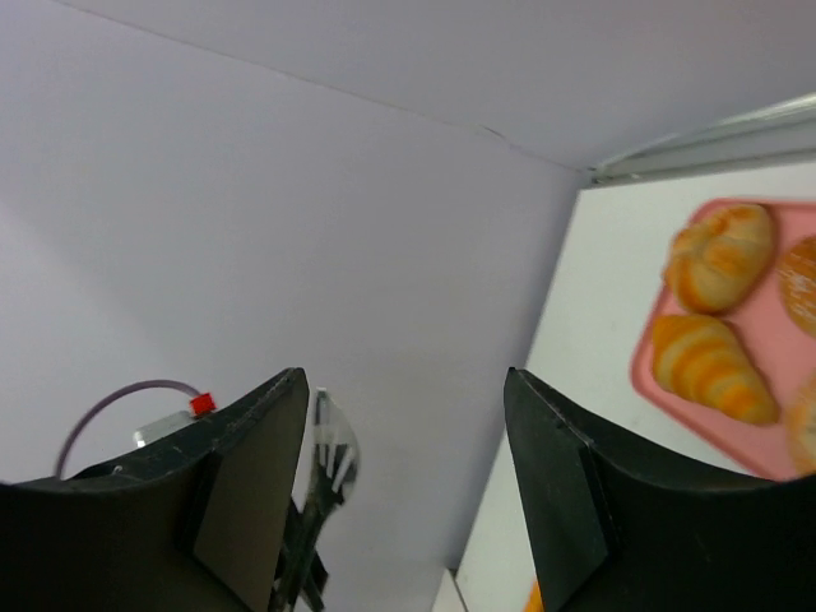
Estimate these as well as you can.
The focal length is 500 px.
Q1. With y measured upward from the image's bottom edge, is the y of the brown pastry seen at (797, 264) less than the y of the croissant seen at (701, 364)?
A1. no

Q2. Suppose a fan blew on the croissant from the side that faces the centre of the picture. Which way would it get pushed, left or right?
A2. right

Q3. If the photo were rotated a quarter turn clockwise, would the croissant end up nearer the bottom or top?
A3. bottom

